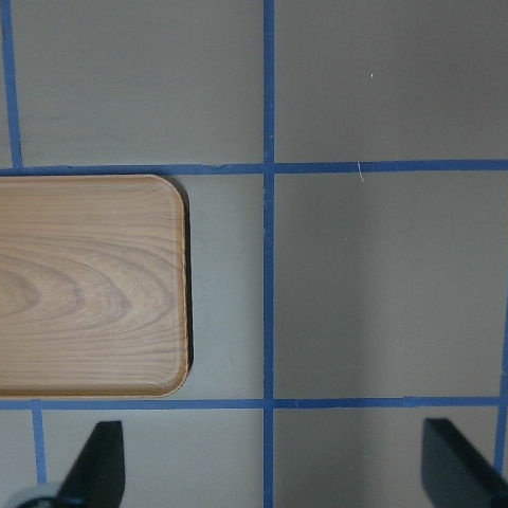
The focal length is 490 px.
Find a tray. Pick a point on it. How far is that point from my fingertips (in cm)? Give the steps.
Where the fingertips would meet: at (269, 431), depth: about 16.0 cm
Tray: at (39, 286), depth: about 49.3 cm
Forward = object depth - fingertip depth = 49.3 - 16.0 = 33.3 cm
Right of the fingertips: about -20.7 cm
Down from the fingertips: about -2.5 cm
Straight-line distance = sqrt(forward^2 + right^2 + down^2) = sqrt(33.3^2 + (-20.7)^2 + (-2.5)^2) = 39.3 cm
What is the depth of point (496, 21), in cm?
44.8
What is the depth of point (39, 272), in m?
0.490
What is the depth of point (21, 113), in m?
0.468
